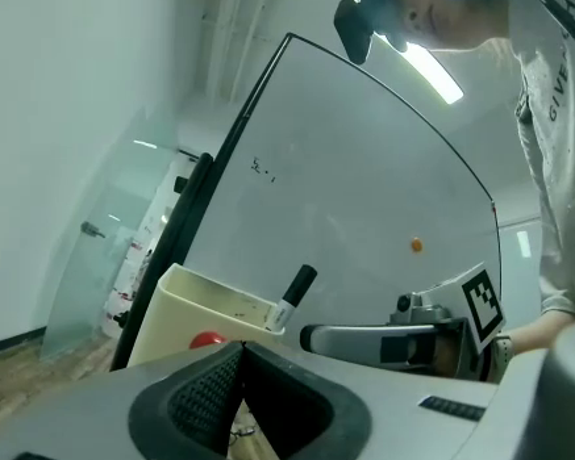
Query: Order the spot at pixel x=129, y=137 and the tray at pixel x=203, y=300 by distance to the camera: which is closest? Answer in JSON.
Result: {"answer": "tray at pixel x=203, y=300"}
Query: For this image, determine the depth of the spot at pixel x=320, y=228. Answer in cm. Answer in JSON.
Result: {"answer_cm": 34.3}
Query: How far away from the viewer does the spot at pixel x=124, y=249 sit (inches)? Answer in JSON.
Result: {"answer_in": 69.6}
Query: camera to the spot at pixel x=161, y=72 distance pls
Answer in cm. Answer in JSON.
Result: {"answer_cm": 152.1}
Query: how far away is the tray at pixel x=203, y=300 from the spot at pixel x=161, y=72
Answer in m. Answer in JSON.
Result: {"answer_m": 2.489}
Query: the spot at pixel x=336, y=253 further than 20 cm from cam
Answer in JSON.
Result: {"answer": true}
